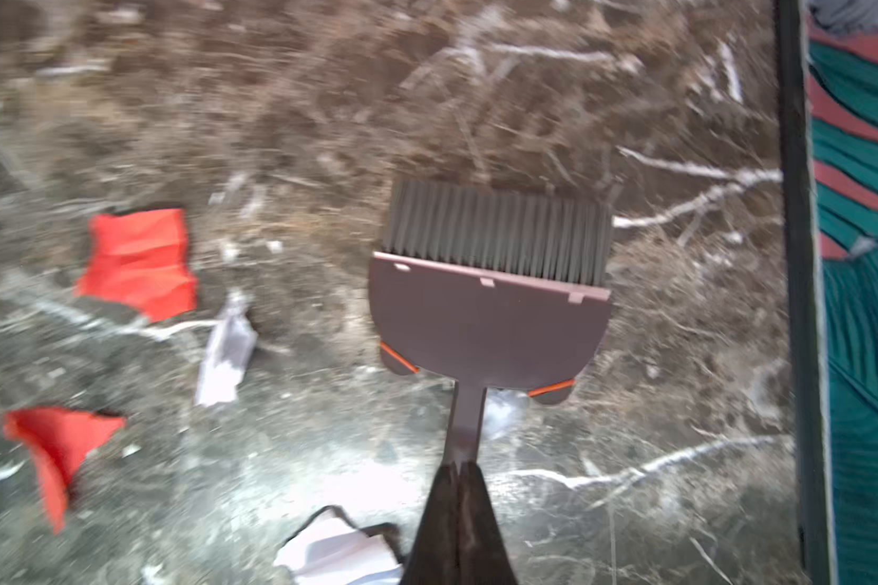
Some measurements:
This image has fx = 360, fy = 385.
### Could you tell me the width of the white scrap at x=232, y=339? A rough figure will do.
28 millimetres.

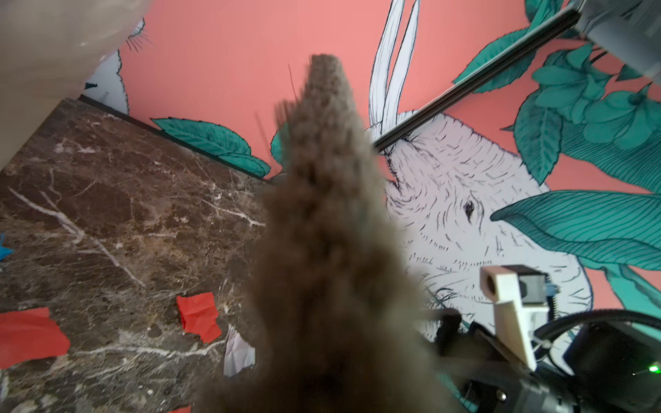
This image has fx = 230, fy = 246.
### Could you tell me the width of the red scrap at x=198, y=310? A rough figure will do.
53 millimetres.

